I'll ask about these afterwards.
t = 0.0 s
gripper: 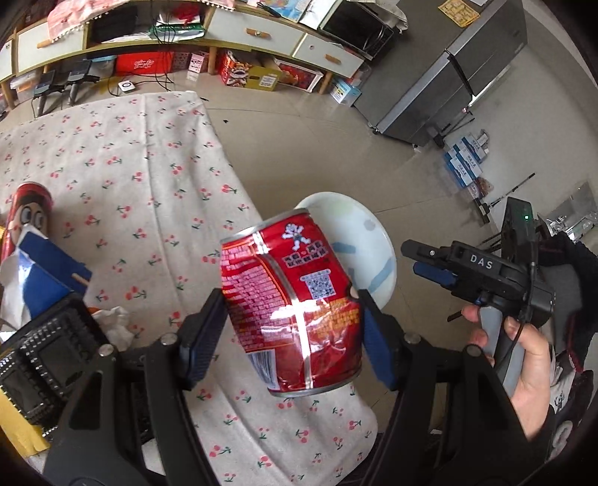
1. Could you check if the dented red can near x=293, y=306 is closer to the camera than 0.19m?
Yes.
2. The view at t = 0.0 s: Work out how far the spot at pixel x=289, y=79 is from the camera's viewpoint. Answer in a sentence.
The spot at pixel x=289, y=79 sits about 1.140m away.
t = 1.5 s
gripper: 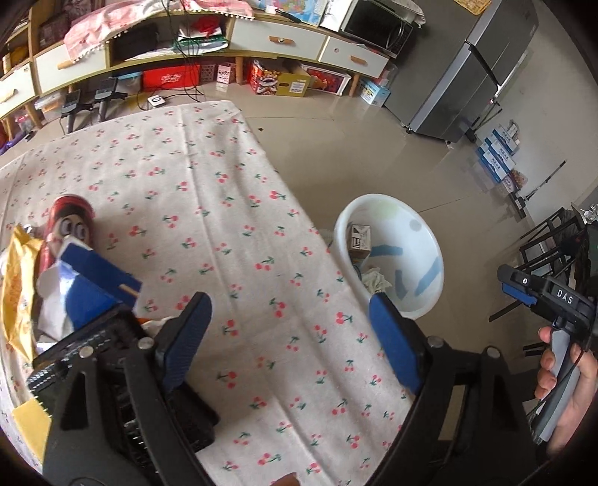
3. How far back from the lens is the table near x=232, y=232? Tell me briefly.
Roughly 0.216m from the viewpoint.
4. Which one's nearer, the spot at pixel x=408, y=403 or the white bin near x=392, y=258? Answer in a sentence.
The spot at pixel x=408, y=403 is nearer the lens.
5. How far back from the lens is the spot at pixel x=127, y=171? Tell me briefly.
About 0.211m.
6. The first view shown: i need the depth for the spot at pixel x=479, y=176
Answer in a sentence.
The spot at pixel x=479, y=176 sits about 2.176m away.
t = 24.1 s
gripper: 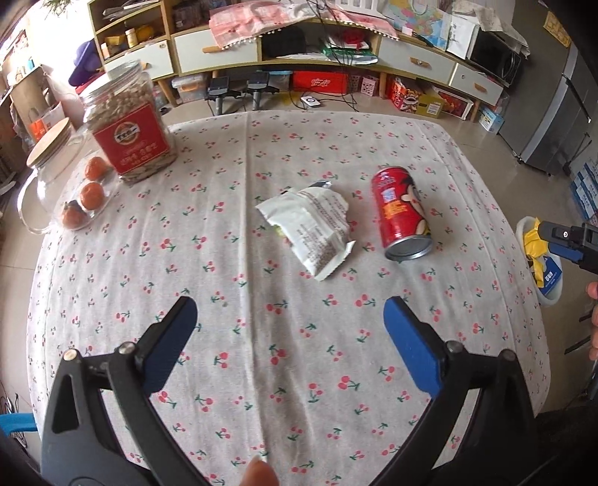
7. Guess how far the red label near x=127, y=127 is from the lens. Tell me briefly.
Roughly 0.194m from the viewpoint.
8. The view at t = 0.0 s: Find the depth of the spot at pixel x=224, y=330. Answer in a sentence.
The camera is 0.178m from the spot at pixel x=224, y=330.
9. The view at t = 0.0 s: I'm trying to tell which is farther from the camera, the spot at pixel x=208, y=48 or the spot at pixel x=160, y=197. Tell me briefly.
Probably the spot at pixel x=208, y=48.
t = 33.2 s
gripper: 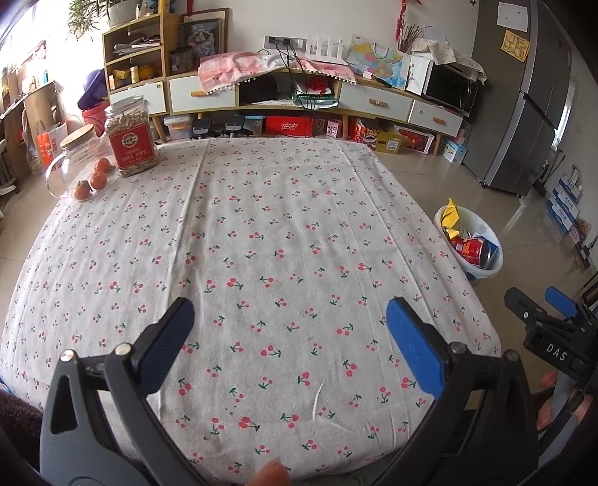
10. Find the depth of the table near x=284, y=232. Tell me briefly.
Roughly 0.309m.
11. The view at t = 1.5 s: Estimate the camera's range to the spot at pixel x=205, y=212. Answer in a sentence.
I'd say 0.217m.
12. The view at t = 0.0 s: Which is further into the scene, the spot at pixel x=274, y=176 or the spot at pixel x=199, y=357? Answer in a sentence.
It's the spot at pixel x=274, y=176.
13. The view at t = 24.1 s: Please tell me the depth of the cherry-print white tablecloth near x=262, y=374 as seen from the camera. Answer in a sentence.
I'd say 0.158m.
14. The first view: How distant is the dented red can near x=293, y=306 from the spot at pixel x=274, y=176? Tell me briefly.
Roughly 0.701m.
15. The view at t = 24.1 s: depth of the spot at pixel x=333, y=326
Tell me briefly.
0.184m from the camera.
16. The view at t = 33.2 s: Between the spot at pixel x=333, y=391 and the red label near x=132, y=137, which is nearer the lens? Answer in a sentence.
The spot at pixel x=333, y=391 is nearer.
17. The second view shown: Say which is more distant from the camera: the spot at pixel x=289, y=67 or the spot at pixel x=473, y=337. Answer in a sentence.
The spot at pixel x=289, y=67 is the more distant one.
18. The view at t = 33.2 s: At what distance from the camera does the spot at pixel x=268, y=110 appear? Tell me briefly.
Somewhere near 1.170m.
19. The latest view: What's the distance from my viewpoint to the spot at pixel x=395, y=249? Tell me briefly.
0.300m or so.
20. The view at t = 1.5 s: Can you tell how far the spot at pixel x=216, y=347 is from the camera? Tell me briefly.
About 0.161m from the camera.
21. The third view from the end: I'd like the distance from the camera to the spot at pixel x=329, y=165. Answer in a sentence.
The camera is 0.829m from the spot at pixel x=329, y=165.
